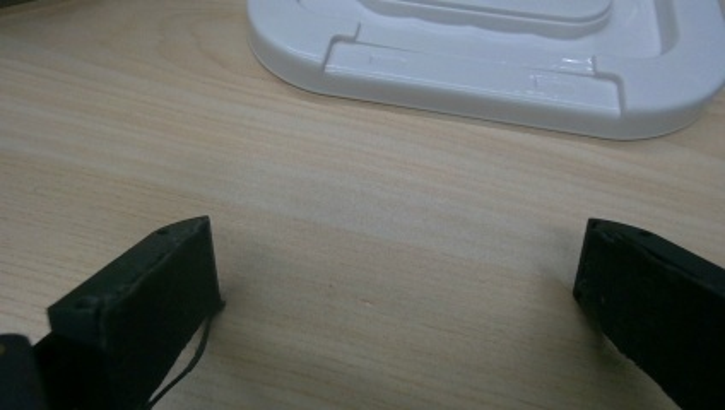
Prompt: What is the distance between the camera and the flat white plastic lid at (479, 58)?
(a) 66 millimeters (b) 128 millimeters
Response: (b)

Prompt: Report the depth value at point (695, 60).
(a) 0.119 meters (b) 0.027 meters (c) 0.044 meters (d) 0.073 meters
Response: (a)

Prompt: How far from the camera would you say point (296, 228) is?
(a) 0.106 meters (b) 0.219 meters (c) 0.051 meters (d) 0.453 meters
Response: (a)

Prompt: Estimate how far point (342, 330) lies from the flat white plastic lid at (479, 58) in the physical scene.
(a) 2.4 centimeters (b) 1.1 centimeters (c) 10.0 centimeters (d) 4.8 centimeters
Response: (c)

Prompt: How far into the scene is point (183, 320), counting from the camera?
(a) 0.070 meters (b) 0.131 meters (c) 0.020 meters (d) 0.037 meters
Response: (a)

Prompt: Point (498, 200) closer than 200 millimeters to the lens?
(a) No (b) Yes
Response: (b)

